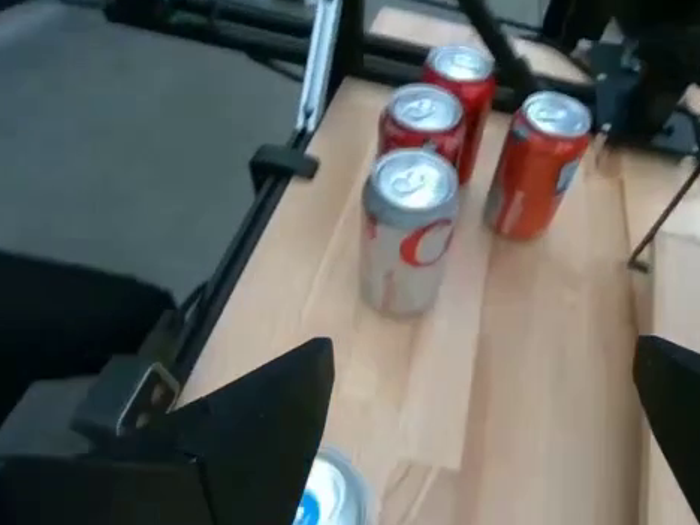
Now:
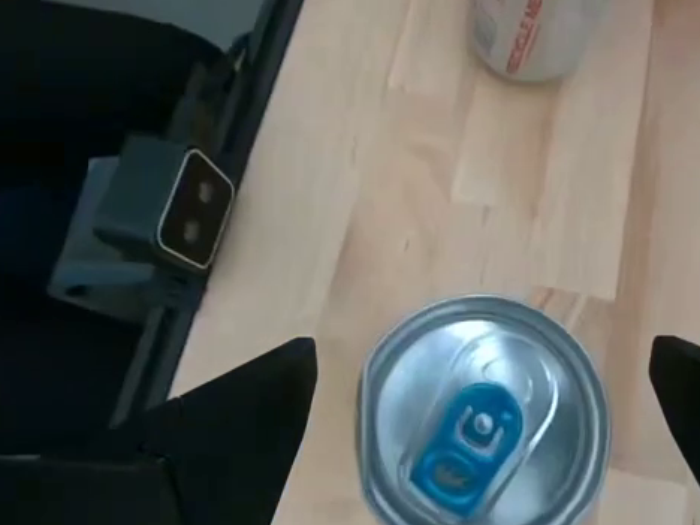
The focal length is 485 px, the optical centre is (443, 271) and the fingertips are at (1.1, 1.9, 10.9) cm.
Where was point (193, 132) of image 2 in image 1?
[158, 350]
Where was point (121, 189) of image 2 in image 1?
[97, 394]
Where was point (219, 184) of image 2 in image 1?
[168, 388]
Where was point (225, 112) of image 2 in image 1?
[180, 337]
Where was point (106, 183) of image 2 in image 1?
[85, 392]
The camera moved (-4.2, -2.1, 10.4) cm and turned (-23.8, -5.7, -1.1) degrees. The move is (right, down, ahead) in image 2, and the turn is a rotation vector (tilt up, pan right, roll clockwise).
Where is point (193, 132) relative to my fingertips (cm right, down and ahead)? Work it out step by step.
In image 1: (158, 350)
Lens distortion: small, but the point shifts too little to triangulate reliably
Depth by eye ≈ 20.2 cm
Right of the camera = (x - centre x) * depth / focal length = (193 - 443) * 20.2 / 485 = -10.4 cm
Down from the camera = (y - centre y) * depth / focal length = (132 - 271) * 20.2 / 485 = -5.8 cm
Offset = (right, down, depth) - fingertips = (-10.4, -5.8, 20.2) - (1.1, 1.9, 10.9) = (-11.5, -7.7, 9.3) cm
Between the fingers? no
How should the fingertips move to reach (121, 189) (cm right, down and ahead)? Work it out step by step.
In image 1: (97, 394)
Lens distortion: too large to triangulate
Depth by eye ≈ 17.8 cm
Right of the camera ≈ -12.0 cm
Down from the camera ≈ -3.1 cm
Offset = (right, down, depth) - fingertips = (-12.0, -3.1, 17.8) - (1.1, 1.9, 10.9) = (-13.1, -5.0, 6.9) cm
Between the fingers? no
